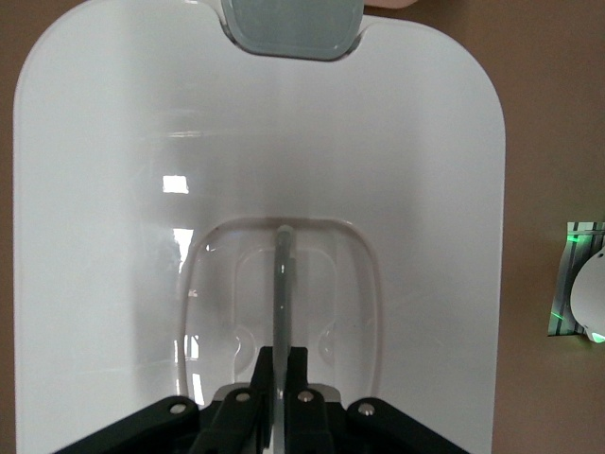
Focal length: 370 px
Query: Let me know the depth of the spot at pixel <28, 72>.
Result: About 17.2 cm from the camera.
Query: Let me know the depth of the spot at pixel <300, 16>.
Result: About 18.9 cm from the camera.
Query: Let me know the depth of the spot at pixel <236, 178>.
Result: About 19.6 cm from the camera.
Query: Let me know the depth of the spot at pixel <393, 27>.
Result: About 20.1 cm from the camera.
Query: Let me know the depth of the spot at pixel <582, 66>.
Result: About 45.4 cm from the camera.
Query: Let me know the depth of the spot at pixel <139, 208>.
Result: About 19.0 cm from the camera.
